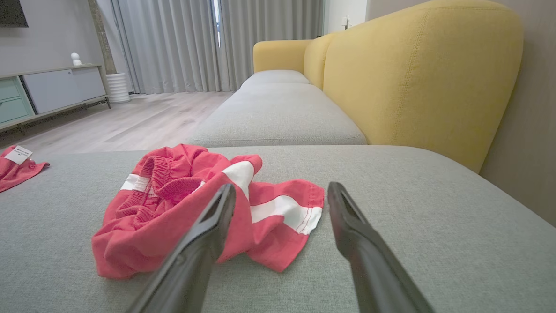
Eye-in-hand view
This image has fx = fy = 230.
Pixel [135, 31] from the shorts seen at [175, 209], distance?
~426.0cm
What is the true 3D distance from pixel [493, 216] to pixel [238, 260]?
~31.5cm
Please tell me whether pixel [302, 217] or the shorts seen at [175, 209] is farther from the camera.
pixel [302, 217]
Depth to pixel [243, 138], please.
~67.6cm
